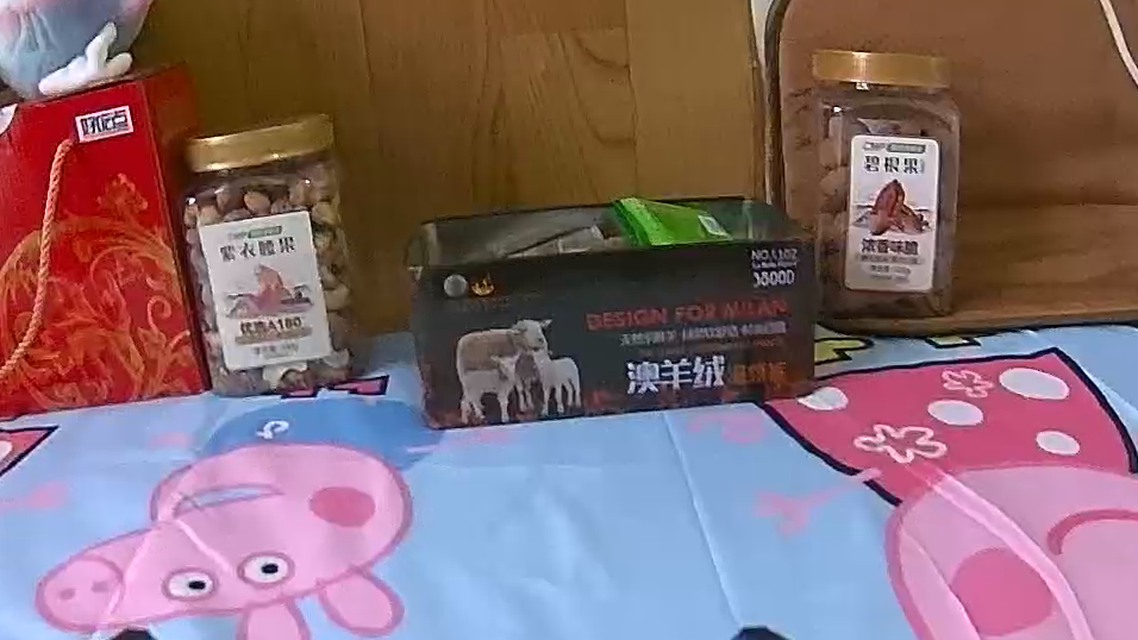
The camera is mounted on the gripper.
Prompt: To bring the red gift box located at (42, 257) to the middle of the view, should the viewport pan right or left? Format: JSON
Response: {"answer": "left"}

Prompt: If this photo were rotated 90 degrees counterclockwise, would the round nut jar located at (270, 263) be below or above the square nut jar located at (887, 186)? Format: JSON
Response: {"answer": "below"}

Prompt: After rotating the frame by 180°, which direction from the round nut jar located at (270, 263), right or left, would you look to find the square nut jar located at (887, 186)? Format: JSON
Response: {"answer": "left"}

